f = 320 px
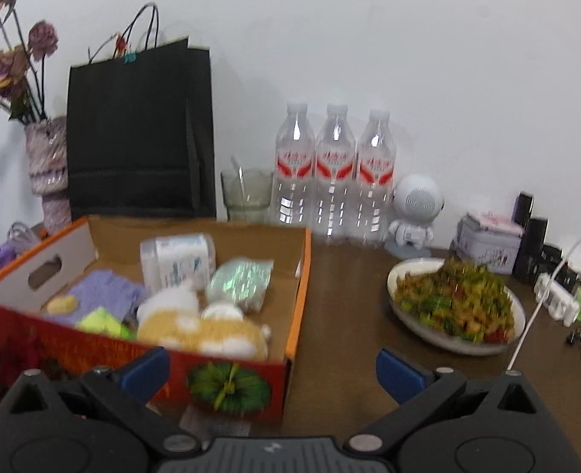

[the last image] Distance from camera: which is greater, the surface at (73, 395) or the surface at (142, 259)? the surface at (142, 259)
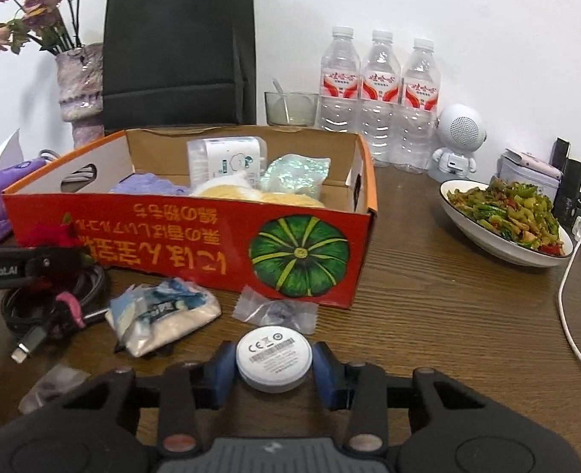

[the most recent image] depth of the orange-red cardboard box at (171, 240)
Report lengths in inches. 7.8 inches
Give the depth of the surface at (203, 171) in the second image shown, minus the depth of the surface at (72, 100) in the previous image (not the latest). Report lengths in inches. -3.9 inches
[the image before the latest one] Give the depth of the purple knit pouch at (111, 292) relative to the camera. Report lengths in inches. 12.2 inches
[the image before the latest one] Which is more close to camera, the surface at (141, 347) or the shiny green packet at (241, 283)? the surface at (141, 347)
